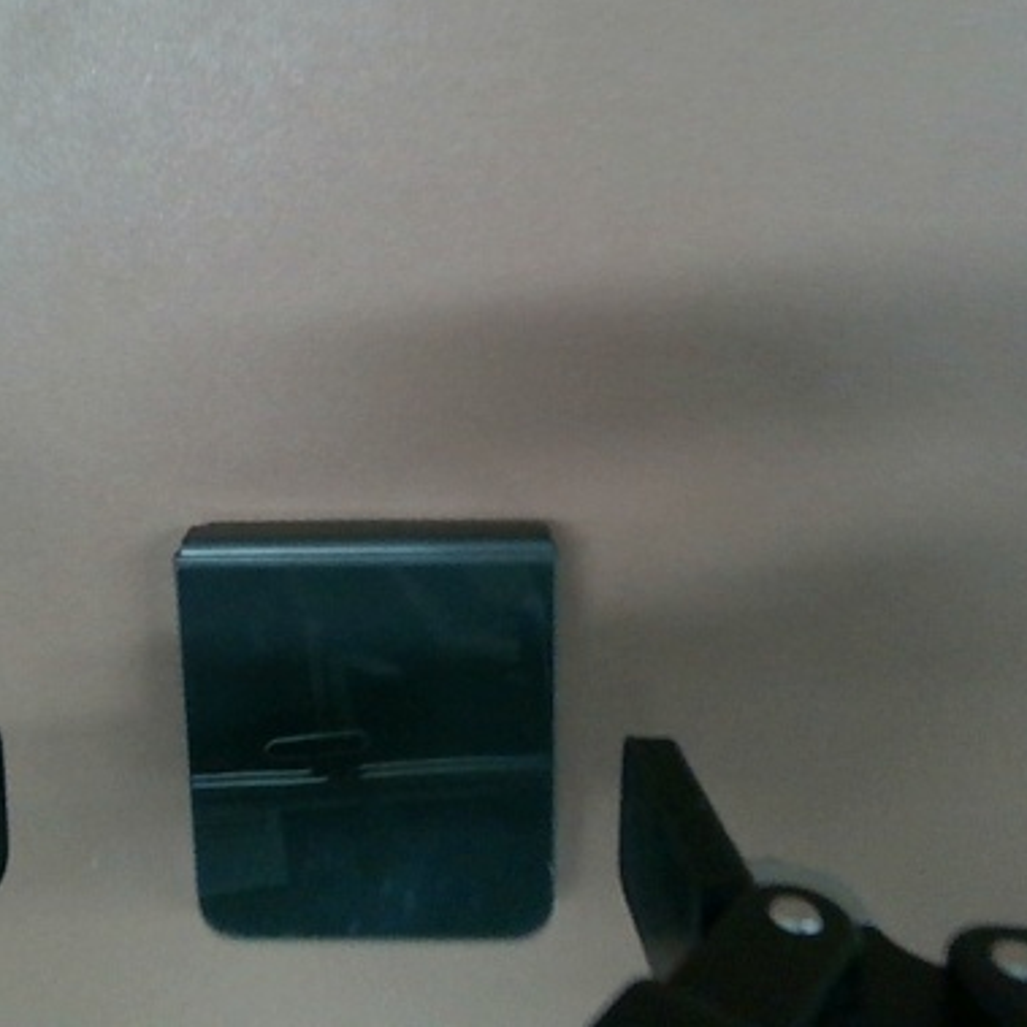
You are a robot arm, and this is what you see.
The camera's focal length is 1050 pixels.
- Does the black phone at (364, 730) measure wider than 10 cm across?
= Nope
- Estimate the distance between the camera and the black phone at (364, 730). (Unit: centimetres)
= 19.5
